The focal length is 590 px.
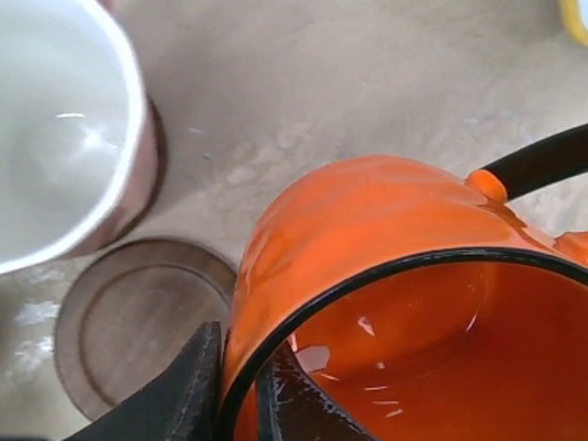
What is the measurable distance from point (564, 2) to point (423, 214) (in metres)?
0.188

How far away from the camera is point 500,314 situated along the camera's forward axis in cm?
16.6

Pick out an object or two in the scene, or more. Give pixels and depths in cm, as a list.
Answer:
- dark brown coaster [138, 326]: 25.6 cm
- bright orange-red cup [449, 322]: 17.6 cm

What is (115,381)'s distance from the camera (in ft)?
0.829

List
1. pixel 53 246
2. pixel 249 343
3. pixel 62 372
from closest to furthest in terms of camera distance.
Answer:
pixel 249 343 < pixel 53 246 < pixel 62 372

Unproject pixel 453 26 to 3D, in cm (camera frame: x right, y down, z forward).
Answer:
(7.8, -9.4, 29.1)

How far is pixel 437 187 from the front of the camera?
0.132m

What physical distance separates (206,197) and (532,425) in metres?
0.170

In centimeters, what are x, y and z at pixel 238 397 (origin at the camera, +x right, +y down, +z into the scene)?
(-1.0, 3.1, 10.1)

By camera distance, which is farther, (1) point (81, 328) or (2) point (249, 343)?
(1) point (81, 328)

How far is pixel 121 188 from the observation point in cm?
14.9

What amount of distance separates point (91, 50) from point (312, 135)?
0.125m

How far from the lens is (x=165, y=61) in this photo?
268 mm

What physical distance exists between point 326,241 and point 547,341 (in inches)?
2.65

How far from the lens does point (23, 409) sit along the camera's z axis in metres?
0.252

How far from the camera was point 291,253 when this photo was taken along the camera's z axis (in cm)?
12.2

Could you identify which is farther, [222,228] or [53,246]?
[222,228]

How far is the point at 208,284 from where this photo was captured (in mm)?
261
